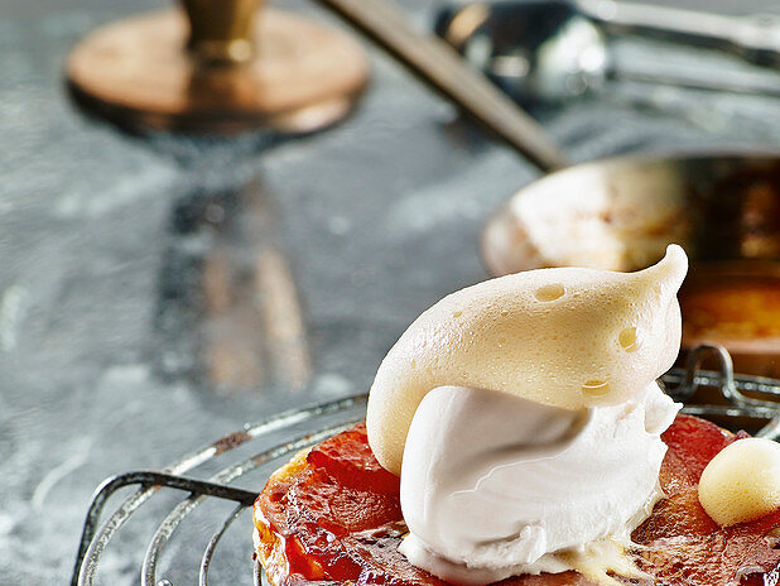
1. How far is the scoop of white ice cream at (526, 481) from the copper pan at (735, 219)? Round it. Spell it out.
Twenty-eight centimetres.
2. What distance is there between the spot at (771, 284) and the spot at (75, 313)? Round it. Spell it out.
Twenty-two centimetres.
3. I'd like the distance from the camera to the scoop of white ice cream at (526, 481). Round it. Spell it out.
Forty-seven centimetres.
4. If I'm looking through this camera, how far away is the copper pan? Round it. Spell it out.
Seventy-three centimetres.
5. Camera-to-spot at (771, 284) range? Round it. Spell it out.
Seventy-one centimetres.
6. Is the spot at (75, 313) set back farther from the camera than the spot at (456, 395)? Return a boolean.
True
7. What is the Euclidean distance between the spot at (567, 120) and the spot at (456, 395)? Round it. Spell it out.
Forty-one centimetres.
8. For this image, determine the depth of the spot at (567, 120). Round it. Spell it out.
Eighty-seven centimetres.
